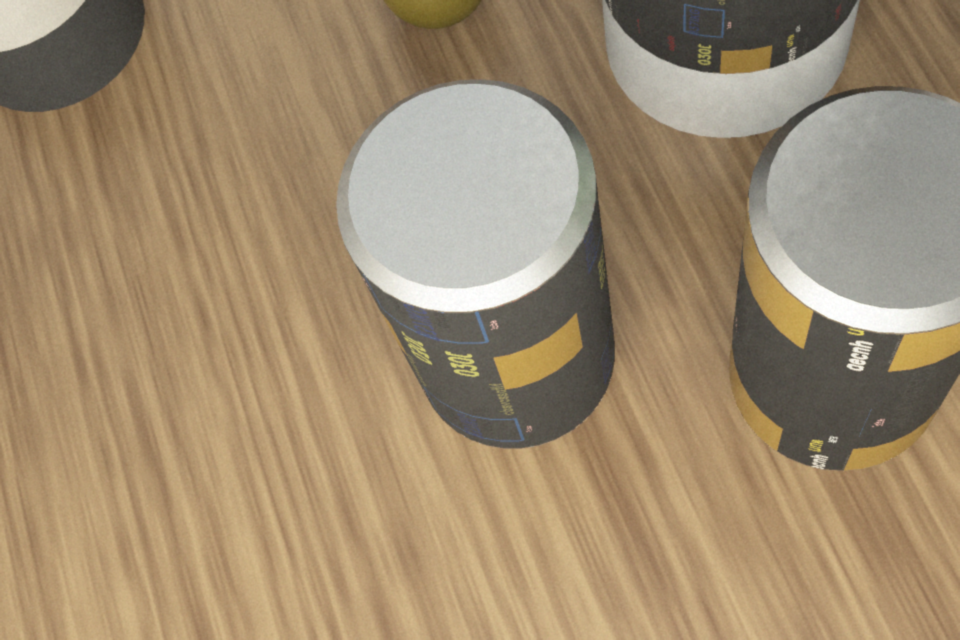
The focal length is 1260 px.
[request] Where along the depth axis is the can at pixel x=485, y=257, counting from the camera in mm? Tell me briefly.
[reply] The camera is 304 millimetres from the can at pixel x=485, y=257.
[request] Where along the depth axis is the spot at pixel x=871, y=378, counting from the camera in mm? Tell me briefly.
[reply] The camera is 315 millimetres from the spot at pixel x=871, y=378.
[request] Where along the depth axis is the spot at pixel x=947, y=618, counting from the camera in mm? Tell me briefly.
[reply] The camera is 373 millimetres from the spot at pixel x=947, y=618.
